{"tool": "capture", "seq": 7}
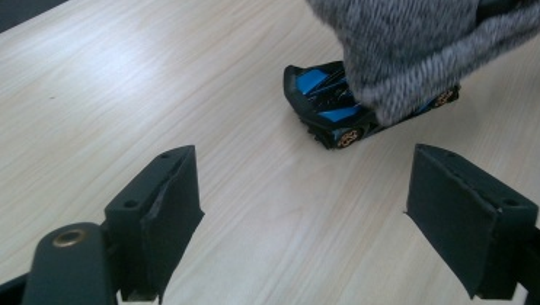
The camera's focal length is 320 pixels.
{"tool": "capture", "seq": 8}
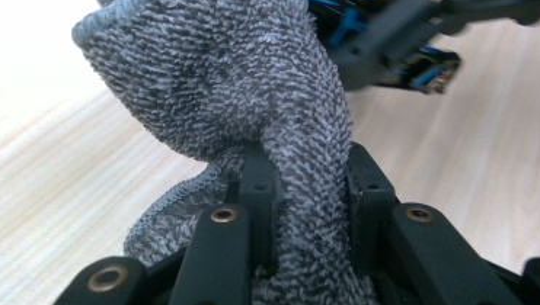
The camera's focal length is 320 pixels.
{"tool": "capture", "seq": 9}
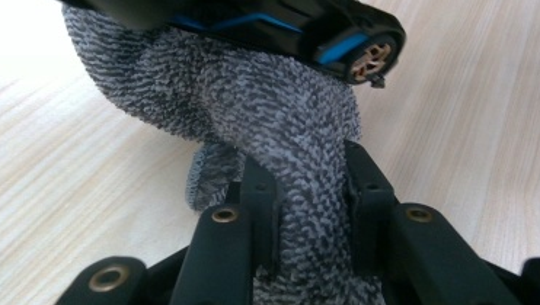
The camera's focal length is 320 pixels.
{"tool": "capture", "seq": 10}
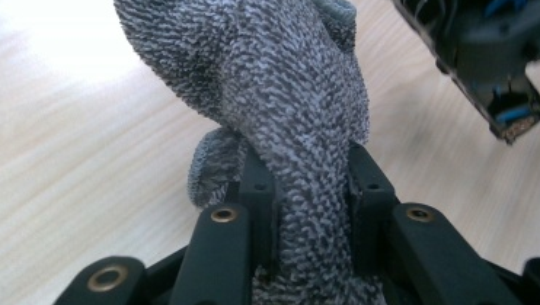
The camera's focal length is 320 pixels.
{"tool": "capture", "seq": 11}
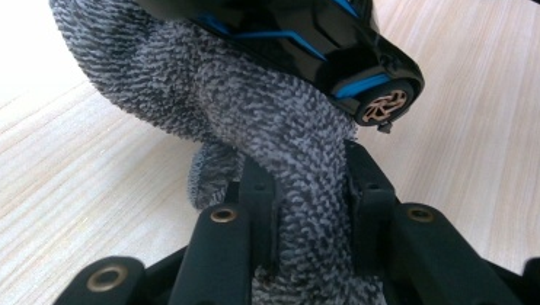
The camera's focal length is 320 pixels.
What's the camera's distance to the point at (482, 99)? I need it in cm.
roughly 23.8 centimetres

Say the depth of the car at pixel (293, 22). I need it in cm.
roughly 7.7 centimetres

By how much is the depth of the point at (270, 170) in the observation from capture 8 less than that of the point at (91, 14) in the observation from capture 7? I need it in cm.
25.7 centimetres

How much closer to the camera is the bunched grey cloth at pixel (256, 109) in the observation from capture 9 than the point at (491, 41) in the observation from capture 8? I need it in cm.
22.9 centimetres

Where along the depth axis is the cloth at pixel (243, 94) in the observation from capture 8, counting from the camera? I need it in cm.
roughly 9.2 centimetres

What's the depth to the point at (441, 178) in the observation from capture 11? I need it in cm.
roughly 19.5 centimetres

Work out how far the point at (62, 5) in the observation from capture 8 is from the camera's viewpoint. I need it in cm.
roughly 25.0 centimetres

